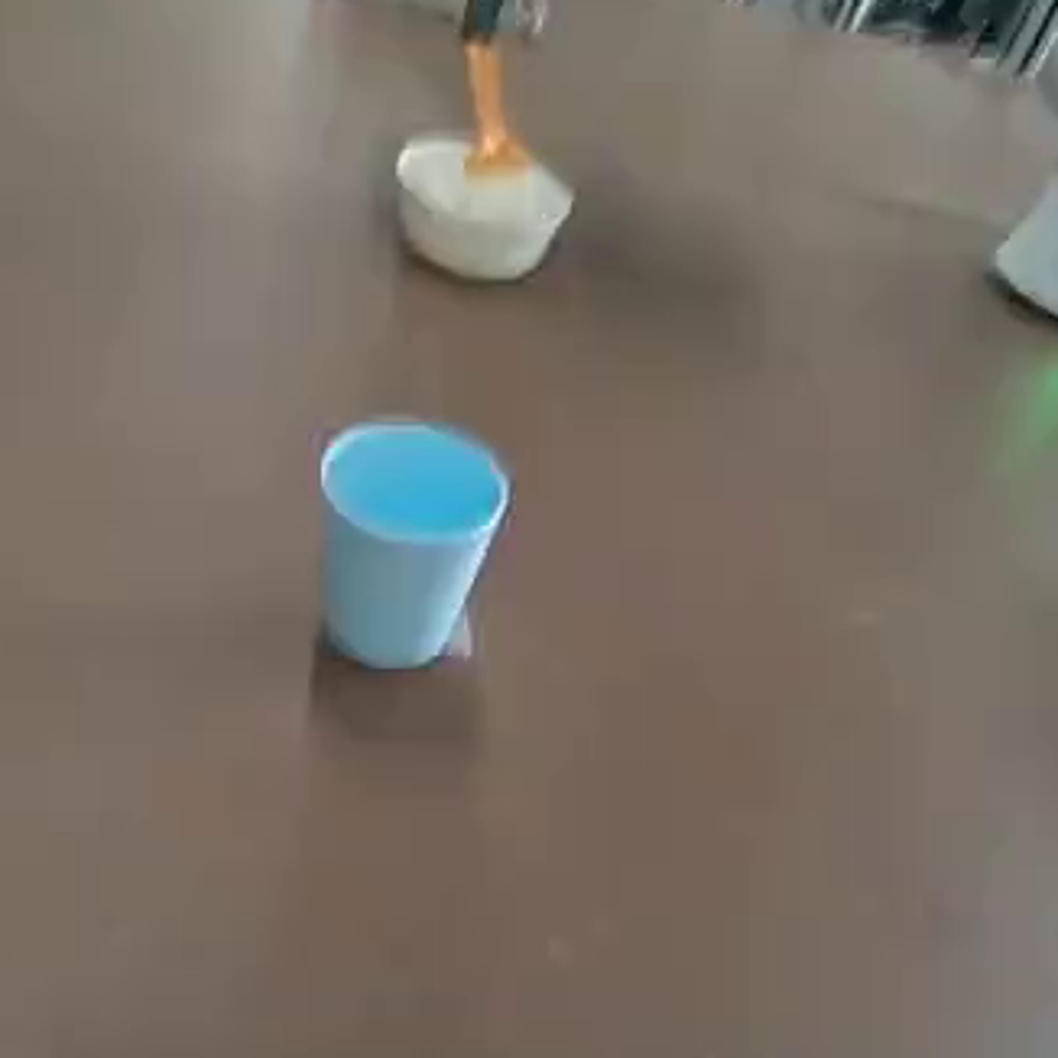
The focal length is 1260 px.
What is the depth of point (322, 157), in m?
0.913
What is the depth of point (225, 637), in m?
0.545
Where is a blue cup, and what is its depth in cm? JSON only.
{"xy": [417, 494], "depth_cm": 54.2}
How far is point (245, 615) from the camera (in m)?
0.558
